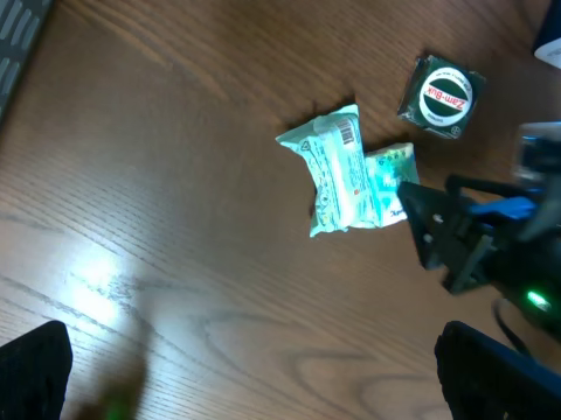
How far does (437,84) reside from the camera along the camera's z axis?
0.38 meters

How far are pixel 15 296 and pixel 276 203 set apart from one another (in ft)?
0.87

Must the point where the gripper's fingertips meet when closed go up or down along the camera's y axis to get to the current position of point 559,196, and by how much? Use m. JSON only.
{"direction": "up", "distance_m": 0.043}

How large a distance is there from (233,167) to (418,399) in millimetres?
372

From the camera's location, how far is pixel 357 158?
0.37 meters

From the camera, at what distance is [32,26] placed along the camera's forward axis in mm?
283

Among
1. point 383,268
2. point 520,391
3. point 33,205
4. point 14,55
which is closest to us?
point 520,391

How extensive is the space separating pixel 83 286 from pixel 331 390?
0.986 ft

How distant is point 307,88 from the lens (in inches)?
14.62

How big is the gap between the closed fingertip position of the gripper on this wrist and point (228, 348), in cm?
33.3

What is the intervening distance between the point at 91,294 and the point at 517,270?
360 mm

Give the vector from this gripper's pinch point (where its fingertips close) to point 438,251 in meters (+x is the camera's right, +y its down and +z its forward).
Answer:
(0.132, -0.001, 0.213)

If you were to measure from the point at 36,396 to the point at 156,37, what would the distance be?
321mm

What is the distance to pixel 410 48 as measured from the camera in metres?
0.39

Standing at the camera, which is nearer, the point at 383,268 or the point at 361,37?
the point at 361,37

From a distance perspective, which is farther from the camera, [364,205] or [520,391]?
[364,205]

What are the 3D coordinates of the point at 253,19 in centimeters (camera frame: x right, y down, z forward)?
(-2.6, -17.5, 34.6)

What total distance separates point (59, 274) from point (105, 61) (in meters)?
0.20

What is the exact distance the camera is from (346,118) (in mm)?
361

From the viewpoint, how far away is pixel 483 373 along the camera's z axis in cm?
8.2

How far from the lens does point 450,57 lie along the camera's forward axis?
405mm

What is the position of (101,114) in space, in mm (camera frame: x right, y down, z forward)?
(-161, -85, 327)

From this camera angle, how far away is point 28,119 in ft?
1.02

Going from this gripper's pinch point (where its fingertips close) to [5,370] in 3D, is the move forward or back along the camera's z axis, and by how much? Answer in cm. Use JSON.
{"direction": "back", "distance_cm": 2.9}

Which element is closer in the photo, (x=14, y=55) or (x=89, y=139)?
(x=14, y=55)

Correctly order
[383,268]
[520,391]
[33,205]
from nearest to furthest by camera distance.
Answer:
[520,391] < [33,205] < [383,268]

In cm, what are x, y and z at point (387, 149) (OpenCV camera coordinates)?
(10.3, -5.9, 37.9)
